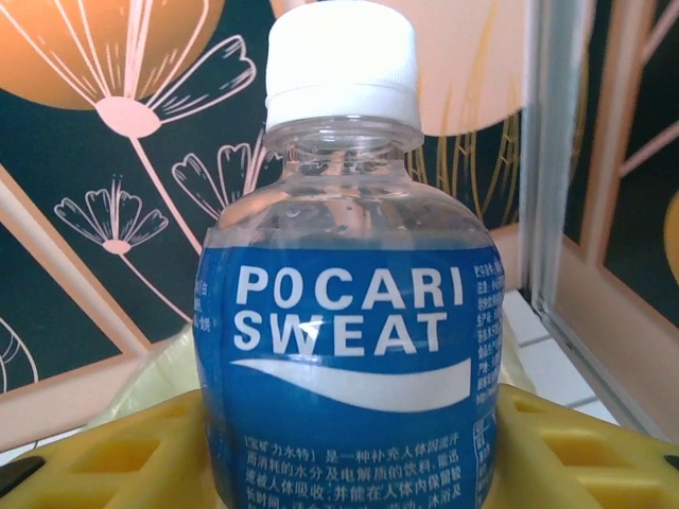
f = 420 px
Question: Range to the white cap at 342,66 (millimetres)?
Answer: It's roughly 80 millimetres from the lens.

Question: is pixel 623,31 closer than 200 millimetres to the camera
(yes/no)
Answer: no

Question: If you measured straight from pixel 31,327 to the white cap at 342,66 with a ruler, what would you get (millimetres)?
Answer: Just about 624 millimetres.

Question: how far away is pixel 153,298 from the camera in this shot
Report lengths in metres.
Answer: I'd say 0.553 metres.

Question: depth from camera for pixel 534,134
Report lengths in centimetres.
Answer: Approximately 50.9 centimetres.

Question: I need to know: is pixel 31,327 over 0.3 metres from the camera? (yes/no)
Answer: yes

